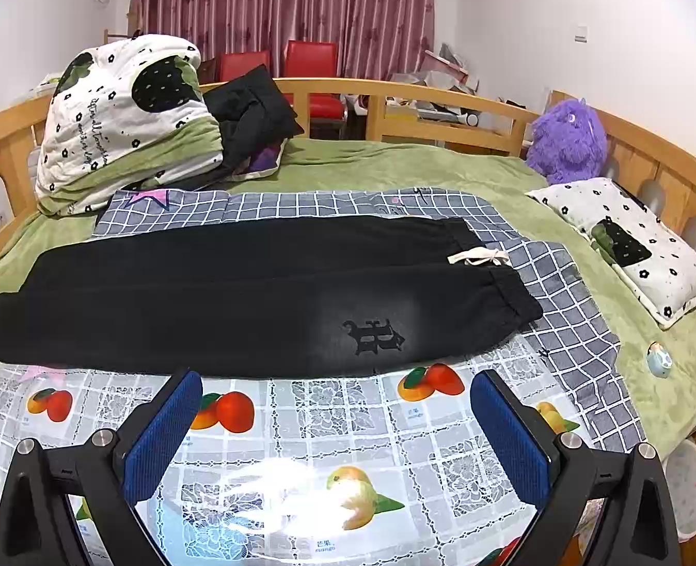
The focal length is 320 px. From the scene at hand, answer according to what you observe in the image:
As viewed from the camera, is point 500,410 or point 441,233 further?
point 441,233

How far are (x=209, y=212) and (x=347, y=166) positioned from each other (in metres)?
0.447

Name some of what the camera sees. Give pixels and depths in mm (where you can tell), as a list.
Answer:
- small pillow (641,248)
- grey checked sheet (563,290): 480 mm
- embroidered logo (373,336): 377 mm
- purple plush toy (568,142): 892 mm

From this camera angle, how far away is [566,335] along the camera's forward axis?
1.353 ft

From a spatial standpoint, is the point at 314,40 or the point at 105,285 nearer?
the point at 105,285

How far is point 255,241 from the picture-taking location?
524 mm

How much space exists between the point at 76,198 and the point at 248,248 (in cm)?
61.6

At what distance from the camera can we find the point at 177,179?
26.33 inches

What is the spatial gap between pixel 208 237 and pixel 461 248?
1.476 ft

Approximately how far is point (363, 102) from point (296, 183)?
1.311 metres

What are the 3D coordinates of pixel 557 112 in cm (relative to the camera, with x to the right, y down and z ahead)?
(84.2, -67.0, 93.1)

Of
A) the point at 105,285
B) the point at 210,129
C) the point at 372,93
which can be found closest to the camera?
the point at 105,285

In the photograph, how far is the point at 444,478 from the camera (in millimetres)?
258

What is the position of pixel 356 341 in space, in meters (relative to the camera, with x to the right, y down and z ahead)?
(0.010, 0.069, 0.370)

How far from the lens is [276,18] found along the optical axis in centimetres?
164.1

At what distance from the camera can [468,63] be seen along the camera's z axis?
177.3 cm

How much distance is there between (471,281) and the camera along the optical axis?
0.455 metres

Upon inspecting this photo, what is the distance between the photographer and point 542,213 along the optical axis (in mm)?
818
